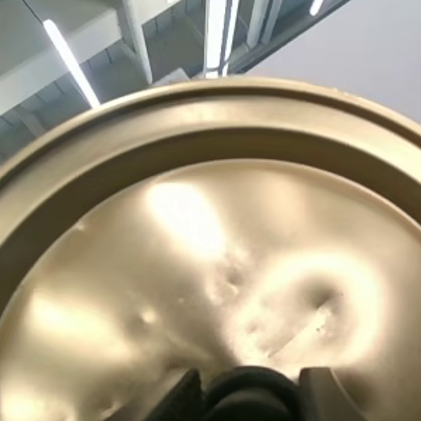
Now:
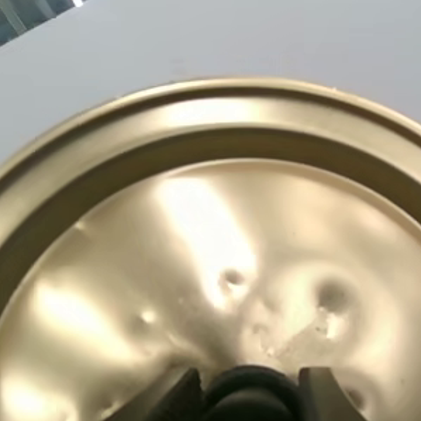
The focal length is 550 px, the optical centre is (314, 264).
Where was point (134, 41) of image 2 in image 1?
hidden
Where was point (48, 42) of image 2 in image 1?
hidden
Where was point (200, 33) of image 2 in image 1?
hidden
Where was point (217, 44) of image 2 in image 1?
hidden
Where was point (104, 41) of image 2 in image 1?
hidden
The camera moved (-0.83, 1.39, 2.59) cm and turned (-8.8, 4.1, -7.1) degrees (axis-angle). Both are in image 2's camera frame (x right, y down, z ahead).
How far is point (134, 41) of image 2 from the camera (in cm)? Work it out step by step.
Same point in image 1: hidden, so can't triangulate
Depth ≈ 37.1 cm
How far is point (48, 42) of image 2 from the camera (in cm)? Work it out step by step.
Same point in image 1: hidden, so can't triangulate
Depth ≈ 36.0 cm
